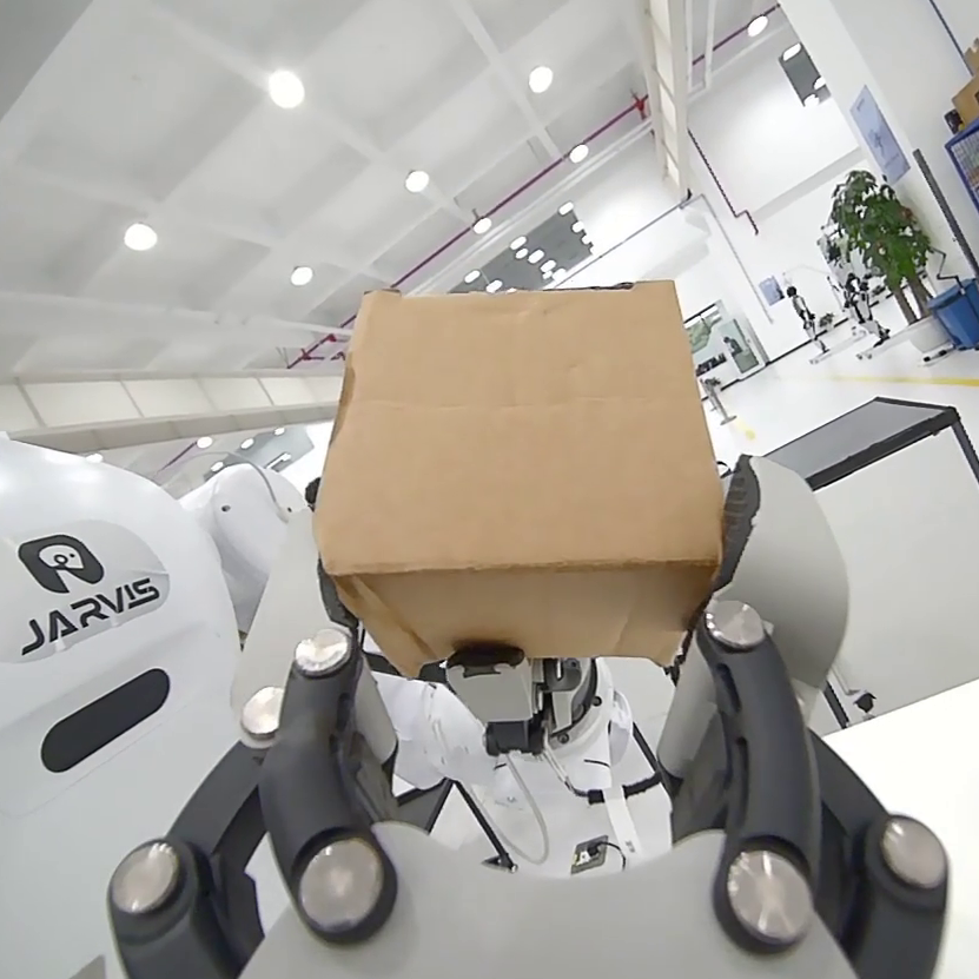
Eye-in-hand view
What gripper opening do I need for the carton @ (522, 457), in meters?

Looks like 0.072 m.

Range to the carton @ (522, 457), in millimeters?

The depth is 108 mm.

